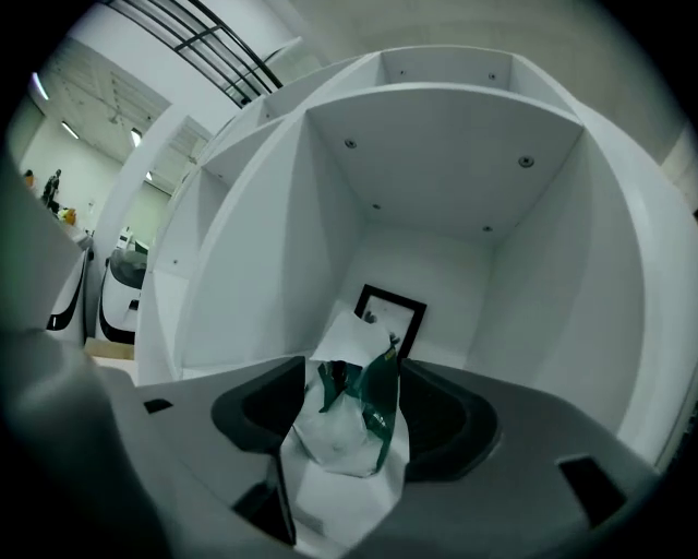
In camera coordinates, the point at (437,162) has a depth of 14.5 cm.
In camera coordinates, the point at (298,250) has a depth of 19.6 cm.
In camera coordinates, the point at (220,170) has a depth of 31.7 cm.
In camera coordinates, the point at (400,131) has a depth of 12.8 cm.
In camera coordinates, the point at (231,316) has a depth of 14.0 cm.
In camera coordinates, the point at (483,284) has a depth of 22.2 cm.
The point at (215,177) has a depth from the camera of 35.1 cm.
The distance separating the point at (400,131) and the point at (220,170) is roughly 44.9 cm.
